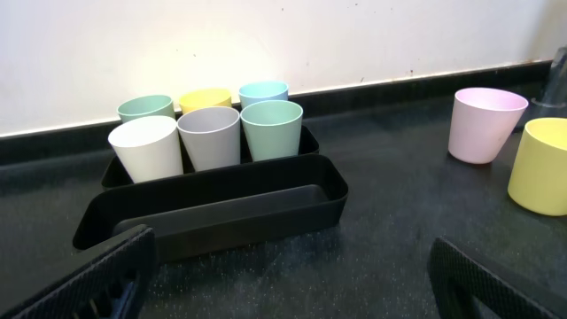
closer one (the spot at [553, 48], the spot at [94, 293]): The spot at [94, 293].
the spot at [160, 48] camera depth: 0.46 m.
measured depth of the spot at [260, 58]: 0.49 m.
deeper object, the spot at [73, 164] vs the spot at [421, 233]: The spot at [73, 164].
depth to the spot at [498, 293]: 0.07 m.
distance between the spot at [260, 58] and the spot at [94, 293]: 0.47 m.
